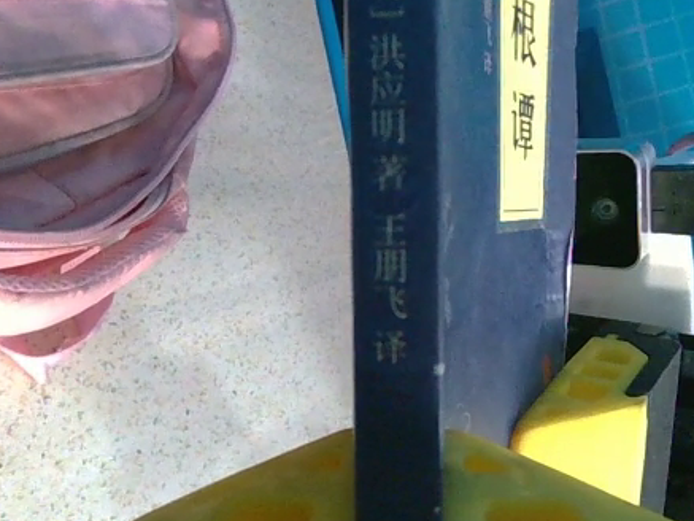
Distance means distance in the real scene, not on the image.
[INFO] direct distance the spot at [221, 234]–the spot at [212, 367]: 10 centimeters.
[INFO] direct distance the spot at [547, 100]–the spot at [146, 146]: 26 centimeters.
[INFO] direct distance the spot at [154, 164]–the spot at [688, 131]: 55 centimeters.
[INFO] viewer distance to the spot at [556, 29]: 14 centimeters.
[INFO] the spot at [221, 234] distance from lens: 48 centimeters.
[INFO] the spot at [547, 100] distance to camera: 14 centimeters.
